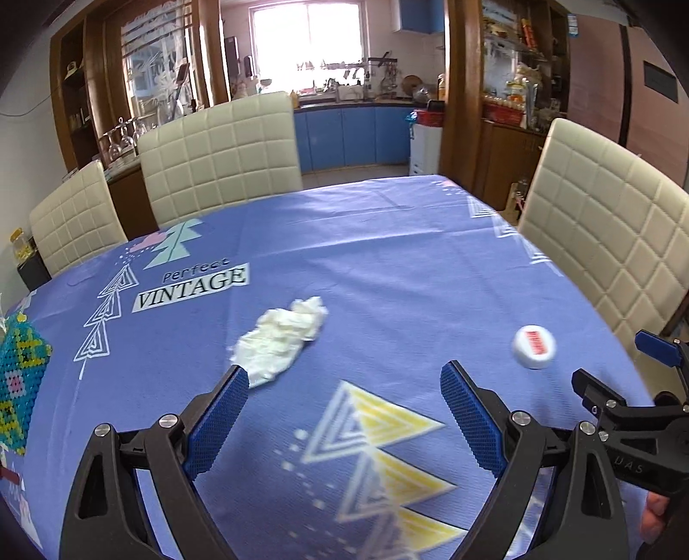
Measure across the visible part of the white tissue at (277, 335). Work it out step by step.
Physical size ≈ 4.4 cm
Edge pixels: (259, 317), (297, 355)
Size in pixels = √((297 − 259)² + (355 − 317)²) = 54 px
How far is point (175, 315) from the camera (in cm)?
25.1
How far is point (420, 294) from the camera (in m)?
0.252
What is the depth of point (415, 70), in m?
2.463
